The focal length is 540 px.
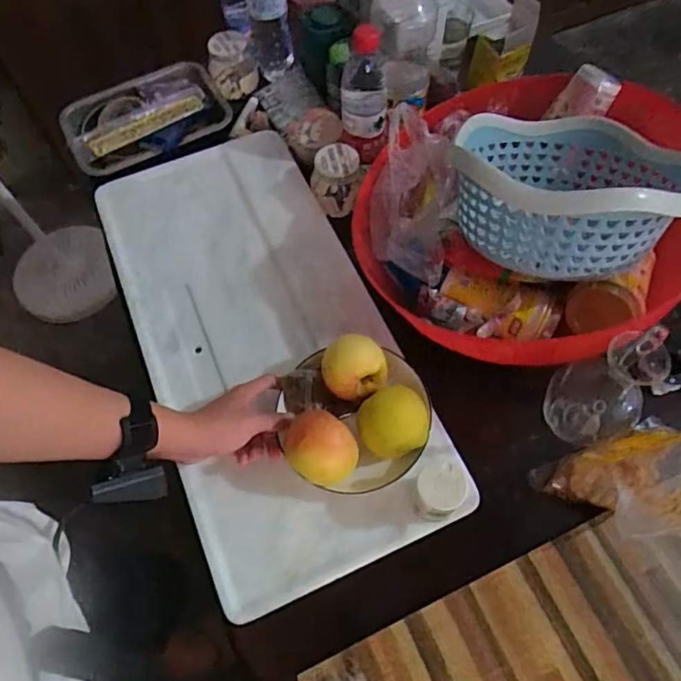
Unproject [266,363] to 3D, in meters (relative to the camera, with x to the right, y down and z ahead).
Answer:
(-0.094, 0.030, 0.692)

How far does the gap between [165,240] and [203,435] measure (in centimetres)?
33.8

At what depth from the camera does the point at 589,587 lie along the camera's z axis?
1.853ft

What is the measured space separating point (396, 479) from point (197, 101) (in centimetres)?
70.8

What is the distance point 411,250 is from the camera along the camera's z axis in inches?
26.40

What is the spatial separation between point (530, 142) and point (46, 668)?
72.8 centimetres

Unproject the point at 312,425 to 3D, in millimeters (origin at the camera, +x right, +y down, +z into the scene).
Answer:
(-29, 86, 551)

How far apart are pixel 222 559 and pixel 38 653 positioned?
0.666ft

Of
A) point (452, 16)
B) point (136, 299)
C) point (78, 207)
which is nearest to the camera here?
point (136, 299)

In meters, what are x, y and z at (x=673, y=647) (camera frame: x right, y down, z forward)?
(0.330, 0.305, 0.539)

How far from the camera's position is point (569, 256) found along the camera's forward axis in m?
0.537

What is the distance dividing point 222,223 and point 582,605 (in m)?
0.647

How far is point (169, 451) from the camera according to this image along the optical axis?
0.536 metres

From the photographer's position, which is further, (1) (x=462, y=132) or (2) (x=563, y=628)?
(1) (x=462, y=132)

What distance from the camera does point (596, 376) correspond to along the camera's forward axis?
23.20 inches

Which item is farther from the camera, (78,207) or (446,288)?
(78,207)

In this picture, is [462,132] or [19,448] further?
[462,132]

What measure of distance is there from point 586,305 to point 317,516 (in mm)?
376

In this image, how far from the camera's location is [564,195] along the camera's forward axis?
1.621ft

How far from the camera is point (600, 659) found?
53.8 centimetres

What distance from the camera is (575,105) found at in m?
0.674

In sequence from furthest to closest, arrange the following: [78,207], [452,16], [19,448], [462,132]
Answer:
[78,207], [452,16], [462,132], [19,448]

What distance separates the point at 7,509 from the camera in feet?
1.547
